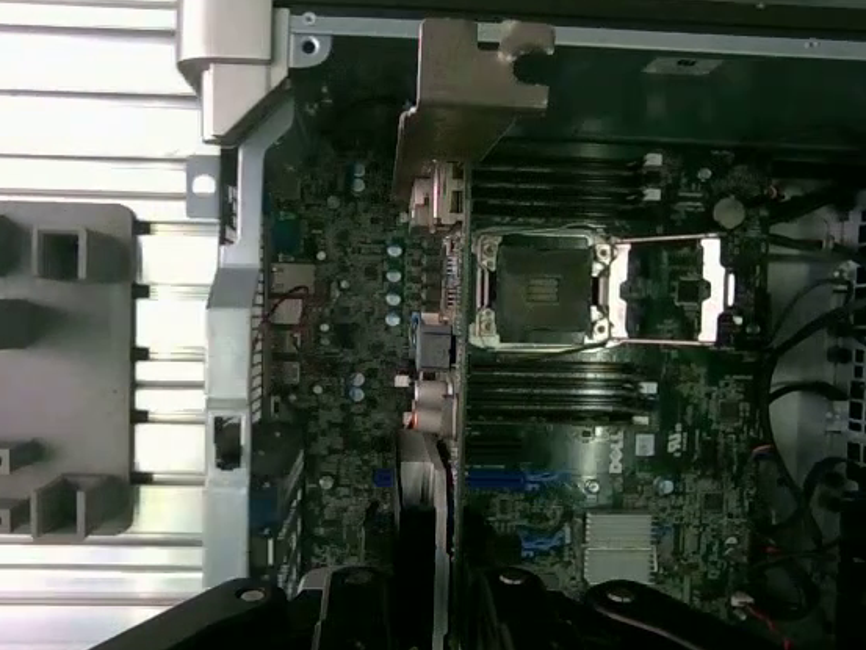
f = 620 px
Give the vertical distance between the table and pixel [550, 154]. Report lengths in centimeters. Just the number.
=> 1.7
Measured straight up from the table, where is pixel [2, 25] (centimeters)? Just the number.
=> 0.0
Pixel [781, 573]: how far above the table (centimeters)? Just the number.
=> 1.6
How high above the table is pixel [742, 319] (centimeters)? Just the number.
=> 1.5
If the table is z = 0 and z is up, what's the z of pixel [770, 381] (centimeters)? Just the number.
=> 2.0
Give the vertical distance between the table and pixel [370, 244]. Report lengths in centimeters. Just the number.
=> 1.7
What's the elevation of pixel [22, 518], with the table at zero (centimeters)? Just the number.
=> 1.8
